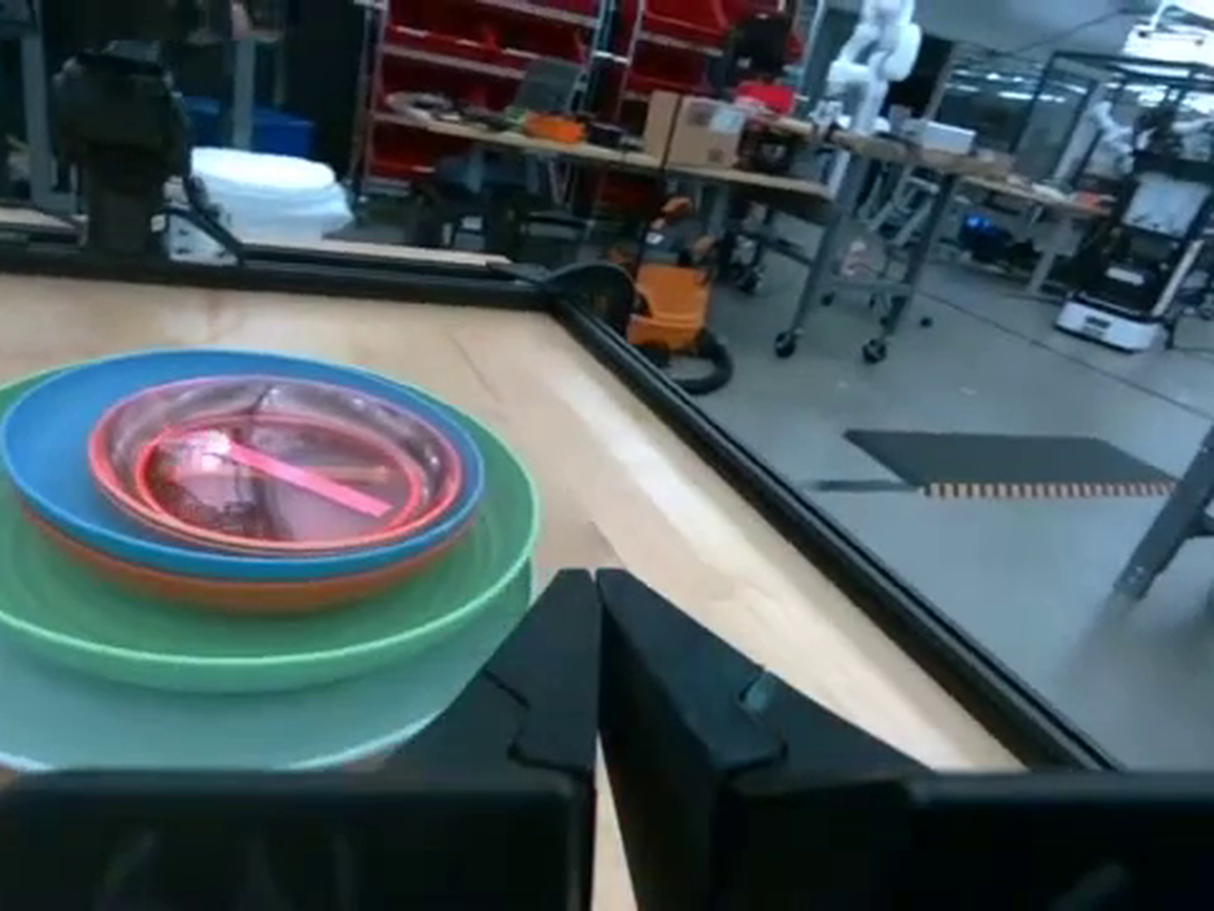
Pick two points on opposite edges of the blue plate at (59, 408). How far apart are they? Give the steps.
Real size ≈ 18.4 cm
Edges: (2, 455), (482, 475)
Apparent size = √((482 − 2)² + (475 − 455)²) = 480 px
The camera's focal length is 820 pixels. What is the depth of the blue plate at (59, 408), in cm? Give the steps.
Depth = focal length × real size / apparent size = 820 × 18.4 / 480 = 31.4 cm
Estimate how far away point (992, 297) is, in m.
5.172
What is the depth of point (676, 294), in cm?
297.7
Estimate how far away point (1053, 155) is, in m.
4.729
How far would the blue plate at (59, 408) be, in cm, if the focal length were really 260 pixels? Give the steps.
Depth = focal length × real size / apparent size = 260 × 18.4 / 480 = 10.0 cm
